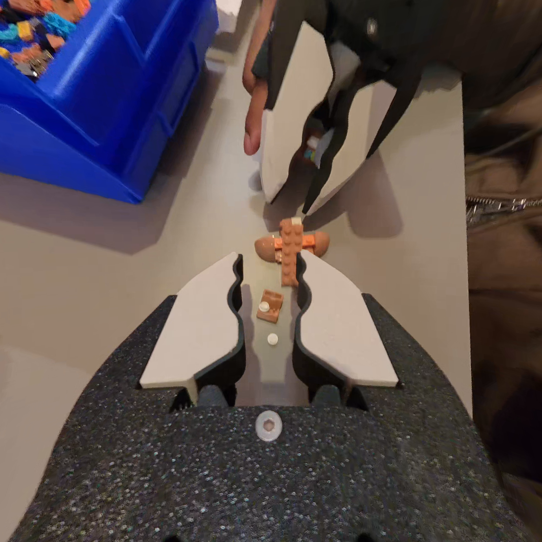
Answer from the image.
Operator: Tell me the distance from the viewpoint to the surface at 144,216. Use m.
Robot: 0.197 m
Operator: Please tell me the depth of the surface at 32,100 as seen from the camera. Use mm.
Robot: 98 mm
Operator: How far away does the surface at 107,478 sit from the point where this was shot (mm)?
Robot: 42 mm
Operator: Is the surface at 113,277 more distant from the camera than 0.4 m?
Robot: no
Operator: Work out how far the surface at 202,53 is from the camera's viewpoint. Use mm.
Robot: 205 mm
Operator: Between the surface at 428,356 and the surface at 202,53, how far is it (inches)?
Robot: 11.1 in
